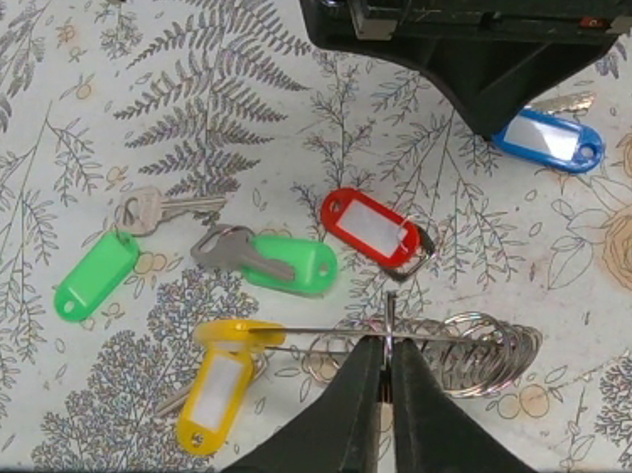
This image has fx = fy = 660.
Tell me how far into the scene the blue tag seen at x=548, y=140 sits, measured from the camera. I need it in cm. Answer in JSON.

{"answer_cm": 28.0}

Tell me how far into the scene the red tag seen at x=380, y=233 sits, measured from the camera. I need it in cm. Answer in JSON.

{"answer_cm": 28.0}

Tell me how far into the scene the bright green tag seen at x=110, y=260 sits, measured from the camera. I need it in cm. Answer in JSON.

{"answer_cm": 29.8}

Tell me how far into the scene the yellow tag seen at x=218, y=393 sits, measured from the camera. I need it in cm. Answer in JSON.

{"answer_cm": 26.9}

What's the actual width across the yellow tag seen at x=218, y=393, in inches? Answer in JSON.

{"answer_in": 0.8}

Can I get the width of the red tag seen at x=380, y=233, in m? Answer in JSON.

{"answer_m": 0.022}

